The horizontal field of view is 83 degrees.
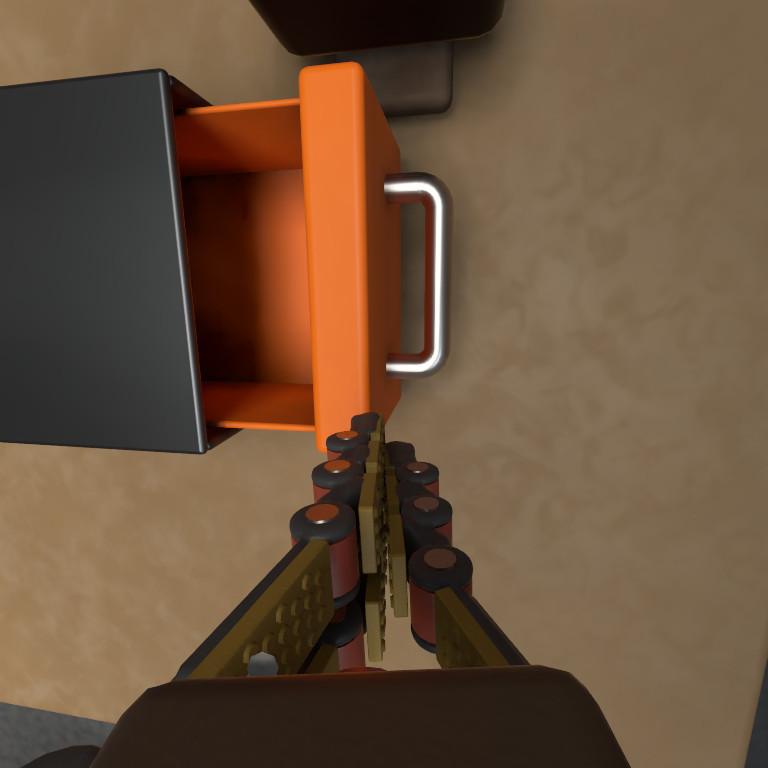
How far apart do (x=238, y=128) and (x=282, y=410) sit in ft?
0.510

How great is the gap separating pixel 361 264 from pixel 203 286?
189 millimetres

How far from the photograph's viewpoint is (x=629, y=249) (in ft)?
0.960

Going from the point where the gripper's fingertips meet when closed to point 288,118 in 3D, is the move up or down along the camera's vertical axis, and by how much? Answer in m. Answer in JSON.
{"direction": "up", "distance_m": 0.169}

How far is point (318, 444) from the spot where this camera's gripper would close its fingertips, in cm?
6.7

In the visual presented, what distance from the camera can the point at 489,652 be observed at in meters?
0.075

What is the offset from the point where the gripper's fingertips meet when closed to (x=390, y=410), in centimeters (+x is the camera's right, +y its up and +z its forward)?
(0.4, 2.0, 11.4)

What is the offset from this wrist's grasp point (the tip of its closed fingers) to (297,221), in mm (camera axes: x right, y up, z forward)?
(-63, 155, 146)

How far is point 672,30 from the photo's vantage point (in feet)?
0.864

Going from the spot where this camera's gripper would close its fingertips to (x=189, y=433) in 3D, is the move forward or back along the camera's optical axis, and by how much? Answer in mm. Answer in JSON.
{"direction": "forward", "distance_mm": 57}

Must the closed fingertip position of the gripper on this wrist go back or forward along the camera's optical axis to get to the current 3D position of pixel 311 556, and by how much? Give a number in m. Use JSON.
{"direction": "back", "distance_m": 0.082}

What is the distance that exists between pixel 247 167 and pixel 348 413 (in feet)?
0.654

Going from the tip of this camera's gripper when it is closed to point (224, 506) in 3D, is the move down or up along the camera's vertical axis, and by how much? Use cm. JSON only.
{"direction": "down", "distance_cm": 7.6}

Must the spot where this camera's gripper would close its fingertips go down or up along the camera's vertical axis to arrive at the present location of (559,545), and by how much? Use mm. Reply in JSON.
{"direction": "down", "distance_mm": 93}

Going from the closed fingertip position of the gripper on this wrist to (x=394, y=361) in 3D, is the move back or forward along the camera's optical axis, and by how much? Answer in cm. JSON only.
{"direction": "forward", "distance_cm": 9.3}

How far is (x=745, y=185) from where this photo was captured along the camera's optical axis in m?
0.273

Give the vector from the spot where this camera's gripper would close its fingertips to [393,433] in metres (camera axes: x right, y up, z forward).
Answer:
(0.007, -0.004, 0.186)

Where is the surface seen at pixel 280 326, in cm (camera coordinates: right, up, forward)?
(-8.0, 4.4, 33.0)

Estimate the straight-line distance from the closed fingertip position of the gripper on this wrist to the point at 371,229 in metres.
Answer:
0.119

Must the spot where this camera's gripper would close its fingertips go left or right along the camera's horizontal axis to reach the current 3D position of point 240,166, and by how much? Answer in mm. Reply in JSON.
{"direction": "left", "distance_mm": 99}
